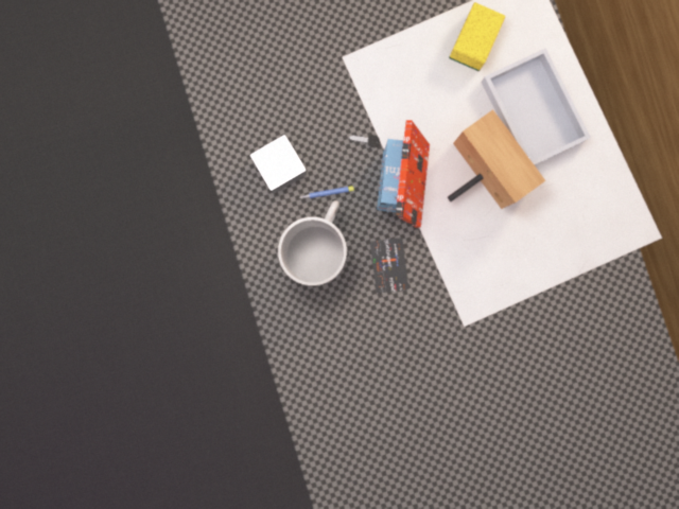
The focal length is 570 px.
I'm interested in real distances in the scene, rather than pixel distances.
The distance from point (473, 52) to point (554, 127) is 18.3 cm.
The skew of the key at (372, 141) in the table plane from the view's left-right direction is 10°.
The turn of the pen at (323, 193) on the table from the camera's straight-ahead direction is 80°.
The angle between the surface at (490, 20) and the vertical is 90°.
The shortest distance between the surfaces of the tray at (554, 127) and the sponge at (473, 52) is 1.7 cm.
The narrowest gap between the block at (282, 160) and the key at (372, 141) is 9.1 cm.
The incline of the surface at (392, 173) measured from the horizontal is 0°.
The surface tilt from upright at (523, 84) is 90°.
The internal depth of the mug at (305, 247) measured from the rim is 10.0 cm.
